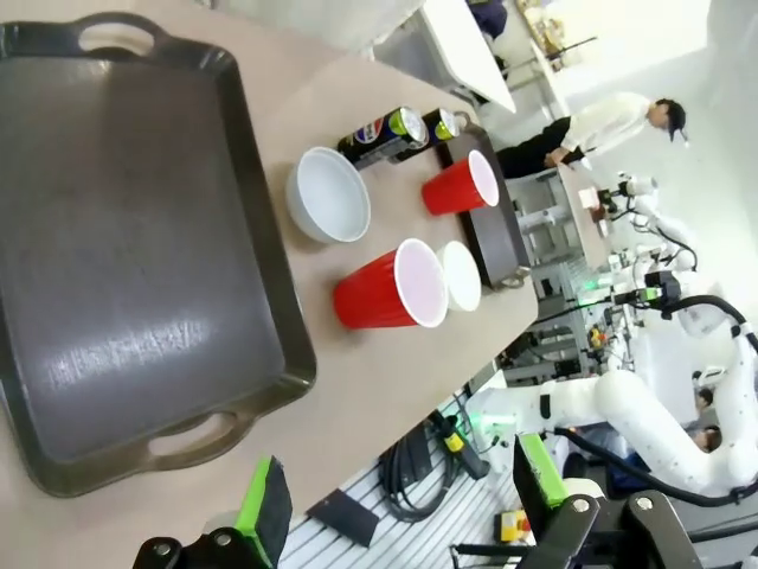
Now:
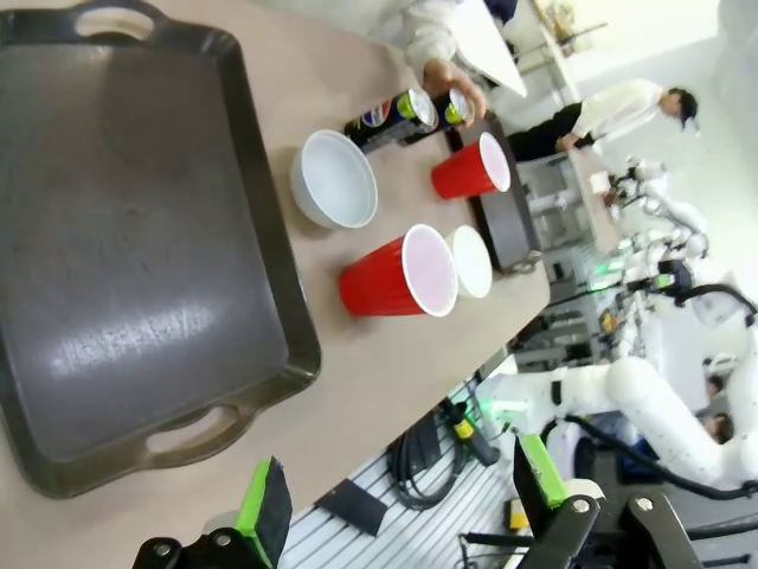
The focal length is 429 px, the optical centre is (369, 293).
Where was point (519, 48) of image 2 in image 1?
[509, 62]
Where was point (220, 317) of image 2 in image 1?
[220, 326]
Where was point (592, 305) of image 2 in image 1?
[581, 320]
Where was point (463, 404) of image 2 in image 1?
[454, 418]
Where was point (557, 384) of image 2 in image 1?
[545, 398]
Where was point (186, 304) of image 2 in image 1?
[187, 314]
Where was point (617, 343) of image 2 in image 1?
[606, 358]
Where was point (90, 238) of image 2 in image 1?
[95, 248]
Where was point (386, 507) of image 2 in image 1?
[378, 519]
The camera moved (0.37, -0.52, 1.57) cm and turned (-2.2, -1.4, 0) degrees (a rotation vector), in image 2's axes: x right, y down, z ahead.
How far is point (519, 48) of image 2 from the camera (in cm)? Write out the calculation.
In image 1: (509, 62)
Lens distortion: too large to triangulate
Depth ~ 444.2 cm
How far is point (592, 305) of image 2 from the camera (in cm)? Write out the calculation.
In image 1: (581, 320)
Lens distortion: too large to triangulate
Depth ~ 238.5 cm
